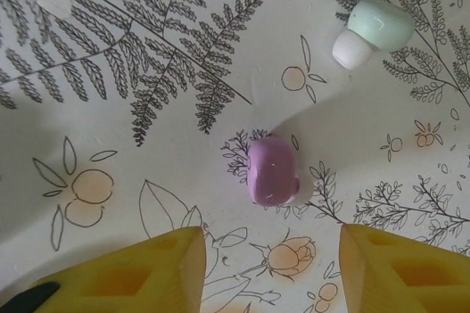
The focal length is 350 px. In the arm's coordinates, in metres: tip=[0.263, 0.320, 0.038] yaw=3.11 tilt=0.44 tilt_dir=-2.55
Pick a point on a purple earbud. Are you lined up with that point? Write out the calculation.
Purple earbud: at (276, 184)
Where the gripper would land: (246, 205)
Offset right in the image ≈ 0.007 m
Offset up in the image ≈ 0.010 m
Image right, in the arm's axes = (cos(yaw), sin(yaw)) = (cos(3.11), sin(3.11)) = (-1.000, 0.032)
Image up, in the arm's axes = (-sin(yaw), cos(yaw)) = (-0.032, -1.000)
Move = offset right × image right + offset up × image up = 0.007 × (-1.000, 0.032) + 0.010 × (-0.032, -1.000) = (-0.007, -0.010) m
Target = tip + move = (0.263, 0.320) + (-0.007, -0.010) = (0.256, 0.310) m
Length of the move = √((-0.007)² + (-0.010)²) = 0.012 m
Lined up (within 0.02 m)? 0.012 < 0.02, so yes
